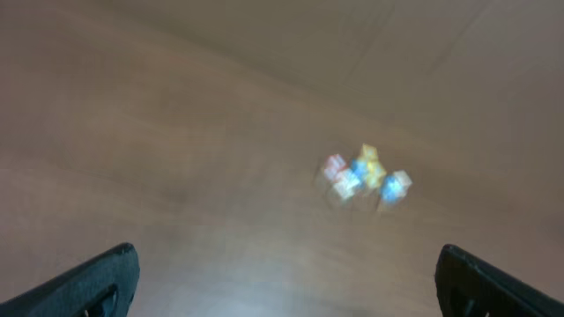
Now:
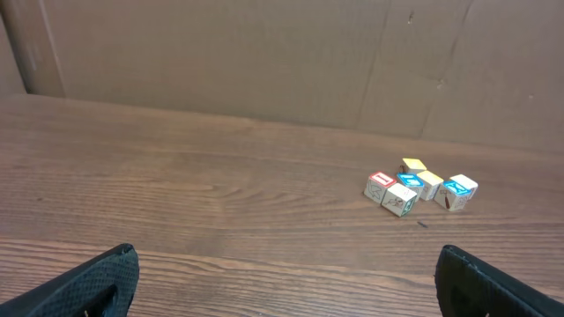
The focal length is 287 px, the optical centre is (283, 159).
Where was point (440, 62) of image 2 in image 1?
[427, 62]
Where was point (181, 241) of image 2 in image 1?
[152, 190]
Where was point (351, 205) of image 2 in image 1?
[304, 182]
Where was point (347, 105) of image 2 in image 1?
[331, 77]
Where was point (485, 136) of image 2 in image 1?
[442, 136]
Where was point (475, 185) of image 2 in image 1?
[410, 183]
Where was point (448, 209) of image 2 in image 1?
[382, 200]
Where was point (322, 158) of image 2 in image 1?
[293, 128]
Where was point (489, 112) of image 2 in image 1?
[453, 117]
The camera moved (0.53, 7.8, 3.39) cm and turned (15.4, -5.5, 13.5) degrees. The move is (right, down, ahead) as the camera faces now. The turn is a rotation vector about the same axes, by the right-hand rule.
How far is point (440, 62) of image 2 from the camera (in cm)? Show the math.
Same point in image 1: (427, 62)
Lens distortion: small
With the camera's turn undone = (427, 62) rotated by (-15.4, 5.5, -13.5) degrees = (434, 106)
Parallax in y = 106 - 62 = 44 px
Pixels from centre = 106 - 159 = -53 px
Depth = (focal length * move down - pixels from centre * move ahead) / parallax = (287 * 7.8 - (-53) * 3.39) / 44 = (2238.6 - (-179.67)) / 44 = 2418.27 / 44 = 55.0 cm
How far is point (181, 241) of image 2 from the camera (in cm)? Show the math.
Same point in image 1: (152, 190)
Lens distortion: small
With the camera's turn undone = (152, 190) rotated by (-15.4, 5.5, -13.5) degrees = (195, 298)
Parallax in y = 298 - 241 = 57 px
Pixels from centre = 298 - 159 = 139 px
Depth = (focal length * move down - pixels from centre * move ahead) / parallax = (287 * 7.8 - 139 * 3.39) / 57 = (2238.6 - 471.21) / 57 = 1767.39 / 57 = 31.0 cm
